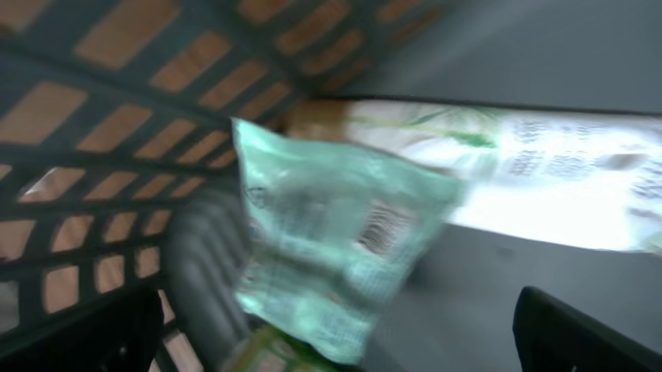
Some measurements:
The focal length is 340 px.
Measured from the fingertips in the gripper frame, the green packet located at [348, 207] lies seven millimetres to the right, two millimetres up and fifty-three millimetres forward.
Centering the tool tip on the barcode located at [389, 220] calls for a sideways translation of twenty-five millimetres to the right.
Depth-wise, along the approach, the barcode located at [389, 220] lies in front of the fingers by fifty millimetres.
